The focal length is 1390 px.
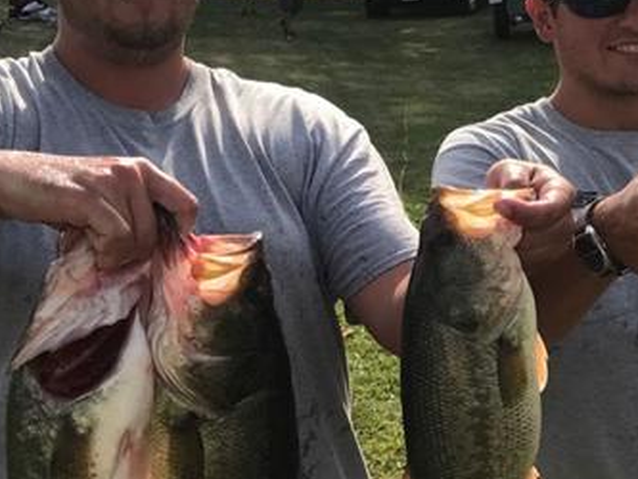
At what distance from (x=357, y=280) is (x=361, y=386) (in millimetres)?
5321

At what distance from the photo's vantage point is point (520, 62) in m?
22.0

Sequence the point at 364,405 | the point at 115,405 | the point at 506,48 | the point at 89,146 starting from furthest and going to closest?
the point at 506,48 > the point at 364,405 > the point at 89,146 > the point at 115,405

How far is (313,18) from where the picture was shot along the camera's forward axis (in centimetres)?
3036

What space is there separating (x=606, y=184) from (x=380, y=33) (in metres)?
24.6

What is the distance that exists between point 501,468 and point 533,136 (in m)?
1.06

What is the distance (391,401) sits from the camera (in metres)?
7.53

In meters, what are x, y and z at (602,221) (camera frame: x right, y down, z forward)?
(0.47, -0.03, 2.30)

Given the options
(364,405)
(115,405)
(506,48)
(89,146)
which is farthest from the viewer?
(506,48)

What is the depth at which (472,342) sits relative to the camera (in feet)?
6.79

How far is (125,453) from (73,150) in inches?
29.8

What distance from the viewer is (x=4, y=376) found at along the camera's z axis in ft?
8.04

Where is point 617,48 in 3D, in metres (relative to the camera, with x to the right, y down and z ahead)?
(0.63, -0.40, 2.89)

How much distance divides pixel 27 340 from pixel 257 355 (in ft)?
1.04

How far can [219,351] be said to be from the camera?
77.8 inches

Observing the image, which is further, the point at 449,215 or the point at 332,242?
the point at 332,242

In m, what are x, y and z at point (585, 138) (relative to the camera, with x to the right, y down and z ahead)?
(0.58, -0.22, 2.98)

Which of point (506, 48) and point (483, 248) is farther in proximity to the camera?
point (506, 48)

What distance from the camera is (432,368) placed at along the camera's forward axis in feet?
6.93

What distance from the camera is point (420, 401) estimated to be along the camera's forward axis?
6.99 ft

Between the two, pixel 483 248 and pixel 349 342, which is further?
pixel 349 342

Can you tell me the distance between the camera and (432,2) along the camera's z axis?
29298 millimetres

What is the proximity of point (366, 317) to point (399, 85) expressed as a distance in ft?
58.8
